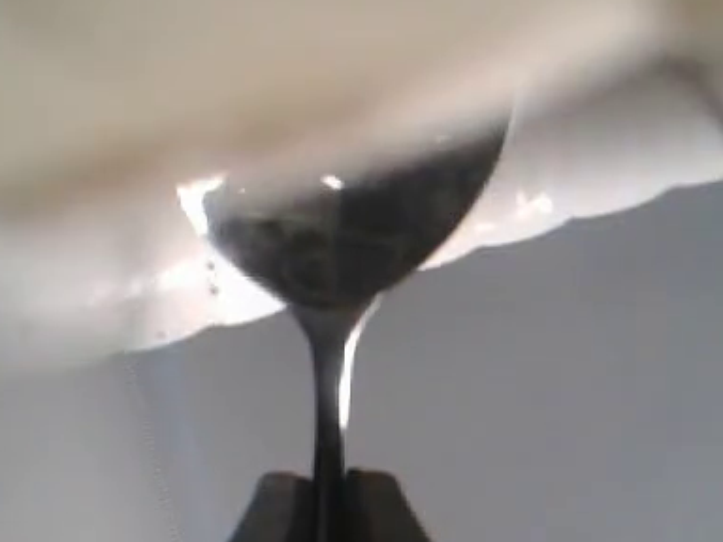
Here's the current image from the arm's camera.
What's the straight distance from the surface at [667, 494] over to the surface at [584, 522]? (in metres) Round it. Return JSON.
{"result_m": 0.08}
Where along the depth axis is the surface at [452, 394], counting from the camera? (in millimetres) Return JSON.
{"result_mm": 857}
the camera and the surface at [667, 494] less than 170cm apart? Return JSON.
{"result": true}
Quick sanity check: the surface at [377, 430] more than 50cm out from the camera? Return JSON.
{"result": true}
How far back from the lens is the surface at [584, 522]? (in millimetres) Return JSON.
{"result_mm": 806}
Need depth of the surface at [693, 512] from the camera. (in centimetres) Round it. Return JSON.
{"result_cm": 76}
